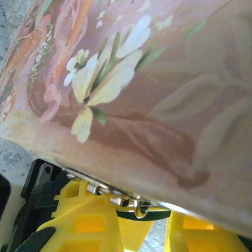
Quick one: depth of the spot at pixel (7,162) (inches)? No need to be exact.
Roughly 24 in
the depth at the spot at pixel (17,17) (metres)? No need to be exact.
Roughly 0.48 m
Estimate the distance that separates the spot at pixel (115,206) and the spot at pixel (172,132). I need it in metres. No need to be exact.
Roughly 0.04 m
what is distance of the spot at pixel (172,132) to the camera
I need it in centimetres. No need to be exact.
Roughly 6 cm
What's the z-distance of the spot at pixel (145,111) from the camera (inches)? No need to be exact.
Roughly 3 in
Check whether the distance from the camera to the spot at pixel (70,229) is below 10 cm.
Yep
